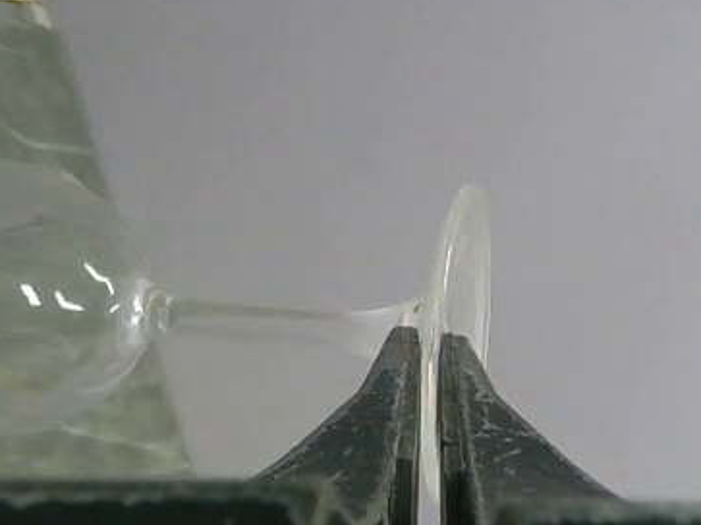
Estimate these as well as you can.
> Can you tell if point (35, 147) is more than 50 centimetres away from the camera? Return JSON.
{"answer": true}
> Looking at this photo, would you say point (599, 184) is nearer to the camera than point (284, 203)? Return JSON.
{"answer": true}
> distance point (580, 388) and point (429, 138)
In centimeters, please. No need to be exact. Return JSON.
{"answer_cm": 24}
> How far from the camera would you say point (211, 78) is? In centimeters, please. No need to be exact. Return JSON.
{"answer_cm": 67}
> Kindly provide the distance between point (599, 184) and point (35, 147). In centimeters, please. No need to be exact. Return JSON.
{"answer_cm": 47}
